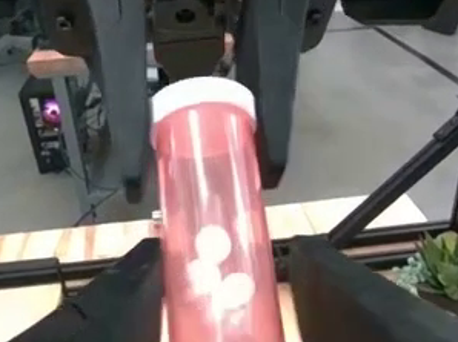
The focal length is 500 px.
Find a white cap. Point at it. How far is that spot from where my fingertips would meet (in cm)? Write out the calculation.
Where the fingertips would meet: pixel (226, 261), depth ≈ 11.0 cm
White cap: pixel (197, 91), depth ≈ 11.2 cm
Forward = object depth − fingertip depth = 11.2 − 11.0 = 0.2 cm
Right of the fingertips ≈ -0.6 cm
Down from the fingertips ≈ -3.8 cm
Distance = √(forward² + right² + down²) = √(0.2² + (-0.6)² + (-3.8)²) = 3.9 cm
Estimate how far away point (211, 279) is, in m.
0.10
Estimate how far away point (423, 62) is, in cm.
400.6
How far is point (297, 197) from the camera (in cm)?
250.1
